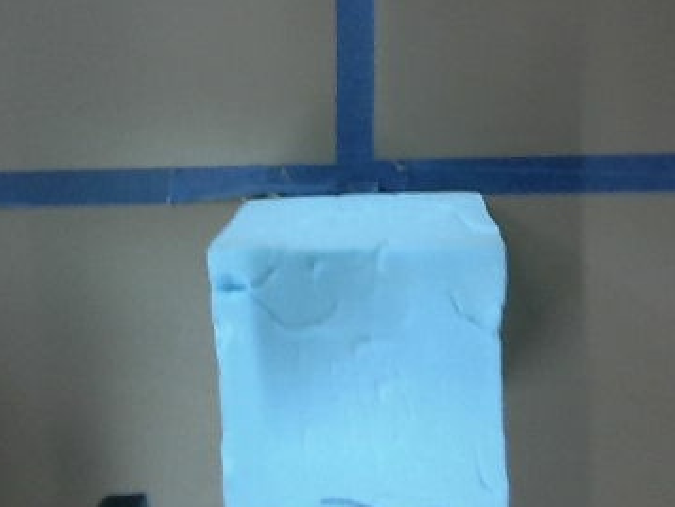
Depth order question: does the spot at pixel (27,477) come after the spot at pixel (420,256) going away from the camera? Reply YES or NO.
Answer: YES
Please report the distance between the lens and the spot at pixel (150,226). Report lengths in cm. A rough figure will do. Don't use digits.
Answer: Twenty-four centimetres
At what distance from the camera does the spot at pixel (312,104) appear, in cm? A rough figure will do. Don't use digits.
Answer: Twenty-three centimetres
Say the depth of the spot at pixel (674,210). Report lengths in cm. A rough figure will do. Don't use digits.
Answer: Twenty-two centimetres
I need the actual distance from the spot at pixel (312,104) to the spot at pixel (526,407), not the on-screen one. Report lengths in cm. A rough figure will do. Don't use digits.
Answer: Ten centimetres
